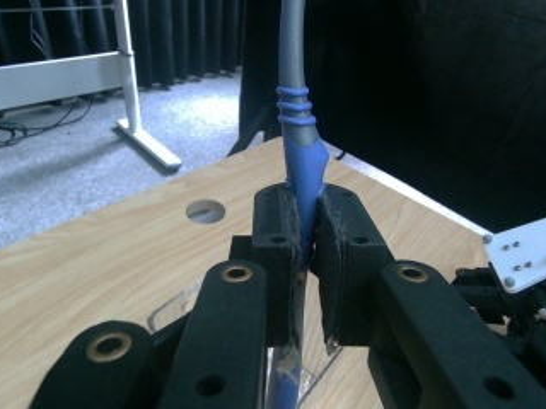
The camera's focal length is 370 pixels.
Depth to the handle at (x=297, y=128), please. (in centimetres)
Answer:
9.4
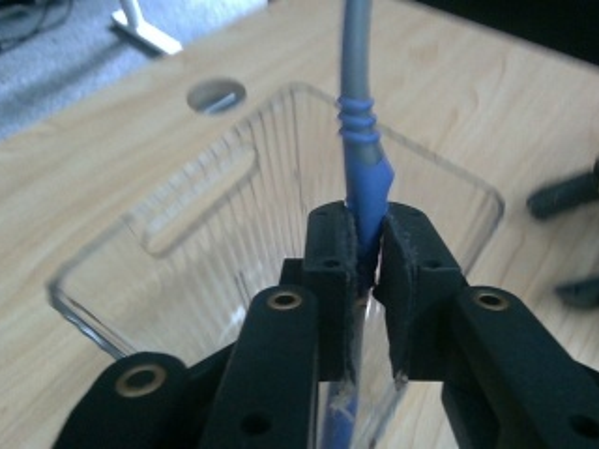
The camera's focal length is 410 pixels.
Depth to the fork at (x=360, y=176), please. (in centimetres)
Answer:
9.6
